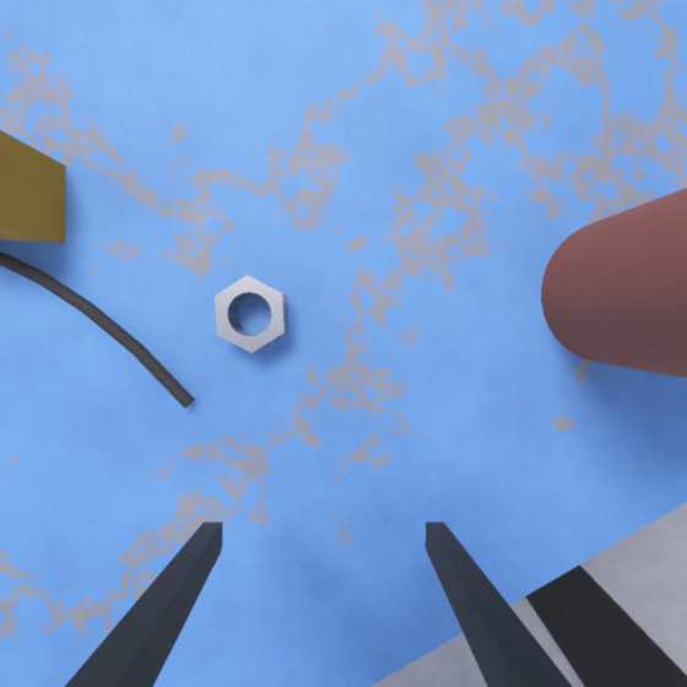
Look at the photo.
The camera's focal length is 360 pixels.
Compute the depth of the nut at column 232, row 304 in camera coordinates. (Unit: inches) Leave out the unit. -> 7.0
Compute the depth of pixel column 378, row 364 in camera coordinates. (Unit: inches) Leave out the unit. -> 7.6
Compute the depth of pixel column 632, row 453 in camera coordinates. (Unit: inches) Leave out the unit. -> 7.7
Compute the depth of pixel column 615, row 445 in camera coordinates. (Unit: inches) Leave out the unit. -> 7.7
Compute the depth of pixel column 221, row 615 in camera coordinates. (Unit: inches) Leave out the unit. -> 7.9
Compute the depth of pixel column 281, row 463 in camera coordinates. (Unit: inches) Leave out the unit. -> 7.7
